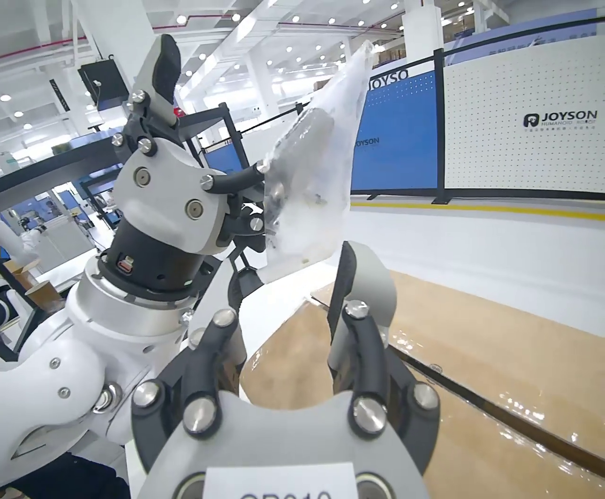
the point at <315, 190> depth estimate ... 12.3 cm
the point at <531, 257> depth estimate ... 120.1 cm
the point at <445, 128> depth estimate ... 174.6 cm
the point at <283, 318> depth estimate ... 55.1 cm
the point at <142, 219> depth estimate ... 13.8 cm
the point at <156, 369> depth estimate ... 16.9 cm
